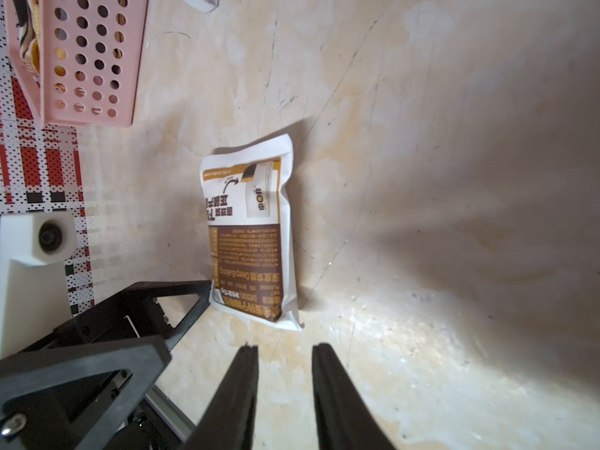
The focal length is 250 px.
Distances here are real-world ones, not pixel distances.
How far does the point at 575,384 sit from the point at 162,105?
0.334 metres

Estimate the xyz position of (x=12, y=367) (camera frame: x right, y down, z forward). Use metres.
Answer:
(-0.130, 0.060, 0.104)

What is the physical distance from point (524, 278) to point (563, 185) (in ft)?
0.112

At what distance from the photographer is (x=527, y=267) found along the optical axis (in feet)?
0.339

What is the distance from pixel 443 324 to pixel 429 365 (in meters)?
0.022

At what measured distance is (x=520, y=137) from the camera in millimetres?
100

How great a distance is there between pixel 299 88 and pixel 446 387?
16.7 cm

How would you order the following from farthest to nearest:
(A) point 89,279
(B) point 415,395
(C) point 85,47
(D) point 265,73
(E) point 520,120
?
(A) point 89,279 > (C) point 85,47 > (D) point 265,73 > (B) point 415,395 > (E) point 520,120

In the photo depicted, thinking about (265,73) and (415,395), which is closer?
(415,395)

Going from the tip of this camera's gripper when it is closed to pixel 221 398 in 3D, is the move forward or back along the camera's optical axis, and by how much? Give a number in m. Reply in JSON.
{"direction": "back", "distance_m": 0.029}

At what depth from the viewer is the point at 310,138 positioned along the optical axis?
152 mm

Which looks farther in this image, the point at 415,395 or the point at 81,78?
the point at 81,78

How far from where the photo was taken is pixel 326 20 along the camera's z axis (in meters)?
0.139

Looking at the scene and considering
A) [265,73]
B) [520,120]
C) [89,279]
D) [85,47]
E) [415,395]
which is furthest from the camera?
[89,279]

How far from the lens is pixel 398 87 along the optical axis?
122mm

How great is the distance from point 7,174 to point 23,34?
34.2cm

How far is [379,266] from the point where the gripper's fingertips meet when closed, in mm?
70

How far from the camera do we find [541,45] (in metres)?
0.094

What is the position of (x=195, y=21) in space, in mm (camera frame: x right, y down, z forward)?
(-90, -162, 206)

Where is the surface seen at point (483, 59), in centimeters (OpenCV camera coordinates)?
(7.1, -6.1, 10.3)

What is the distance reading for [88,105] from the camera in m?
0.249

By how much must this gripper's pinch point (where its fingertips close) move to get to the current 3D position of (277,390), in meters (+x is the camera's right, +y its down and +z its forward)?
(-0.011, 0.068, 0.097)

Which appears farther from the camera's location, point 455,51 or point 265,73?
point 265,73

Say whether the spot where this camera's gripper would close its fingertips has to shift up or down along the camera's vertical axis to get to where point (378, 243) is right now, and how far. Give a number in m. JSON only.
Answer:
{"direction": "up", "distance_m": 0.040}

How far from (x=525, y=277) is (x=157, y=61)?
0.329m

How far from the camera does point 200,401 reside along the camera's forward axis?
0.863 feet

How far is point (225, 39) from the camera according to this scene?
18.7 centimetres
